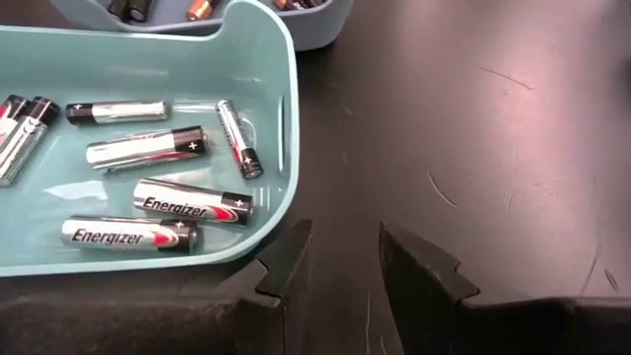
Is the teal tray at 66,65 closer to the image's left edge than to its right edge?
yes
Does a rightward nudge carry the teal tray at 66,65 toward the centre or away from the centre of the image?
toward the centre
